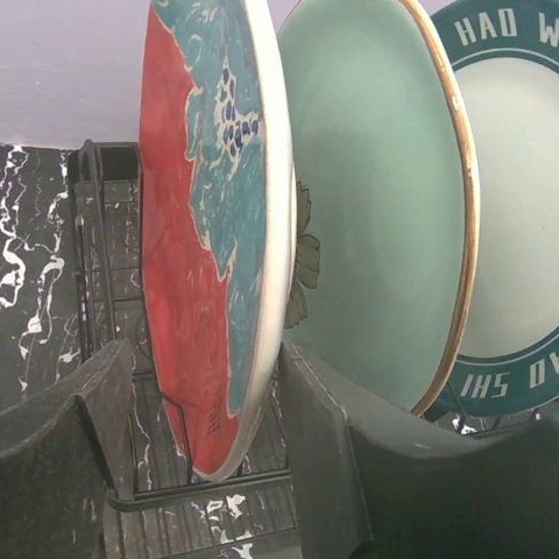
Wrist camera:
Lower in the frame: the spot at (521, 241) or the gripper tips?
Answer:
the gripper tips
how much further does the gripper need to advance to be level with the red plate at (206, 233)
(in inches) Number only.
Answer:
1.9
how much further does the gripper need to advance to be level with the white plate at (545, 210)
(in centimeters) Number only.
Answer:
7.9
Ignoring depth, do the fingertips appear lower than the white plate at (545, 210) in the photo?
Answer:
yes
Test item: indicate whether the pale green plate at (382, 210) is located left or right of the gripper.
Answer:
right
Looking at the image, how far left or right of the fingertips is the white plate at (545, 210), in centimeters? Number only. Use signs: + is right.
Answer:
+15.3
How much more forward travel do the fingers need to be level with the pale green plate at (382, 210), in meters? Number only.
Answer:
0.059
